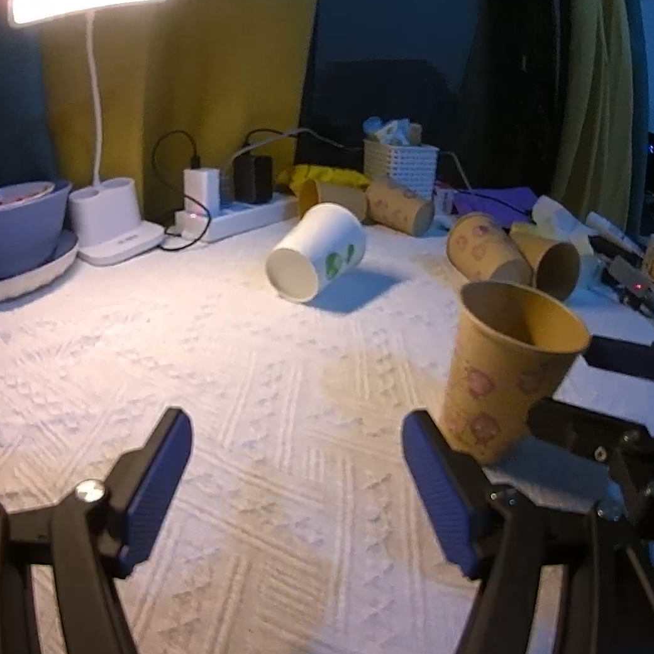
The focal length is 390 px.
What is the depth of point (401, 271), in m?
0.409
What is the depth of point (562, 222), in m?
0.412
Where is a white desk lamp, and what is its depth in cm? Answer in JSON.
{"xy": [112, 231], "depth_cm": 42.6}
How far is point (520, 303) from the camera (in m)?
0.195
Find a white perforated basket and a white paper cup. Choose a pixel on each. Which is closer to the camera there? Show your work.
White perforated basket: at (409, 166), depth ≈ 56.8 cm
White paper cup: at (326, 246), depth ≈ 32.4 cm
Compare the depths: 32.4 < 56.8
Answer: white paper cup
